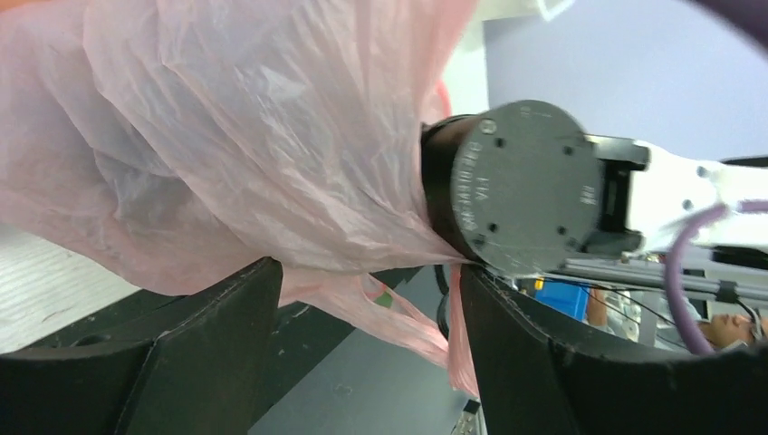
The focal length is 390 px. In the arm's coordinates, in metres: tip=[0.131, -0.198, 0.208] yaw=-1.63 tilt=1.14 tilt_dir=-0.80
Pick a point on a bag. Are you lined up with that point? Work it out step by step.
Bag: at (212, 120)
Where the gripper would land if lowered straight down: (129, 220)
Gap right in the image ≈ -0.047 m, after correcting for the viewing angle (in raw pixels, the point is right of the landing spot)
Gap up in the image ≈ 0.051 m
Image right, in the arm's axes = (cos(yaw), sin(yaw)) = (cos(-1.63), sin(-1.63)) = (-0.059, -0.998)
Image up, in the arm's axes = (-sin(yaw), cos(yaw)) = (0.998, -0.059)
Move = gap right × image right + gap up × image up = -0.047 × (-0.059, -0.998) + 0.051 × (0.998, -0.059) = (0.054, 0.044) m
New position = tip + move = (0.131, -0.198) + (0.054, 0.044) = (0.185, -0.154) m
Length of the move = √(0.054² + 0.044²) = 0.070 m
Lined up (within 0.02 m)? 0.070 ≥ 0.02, so no
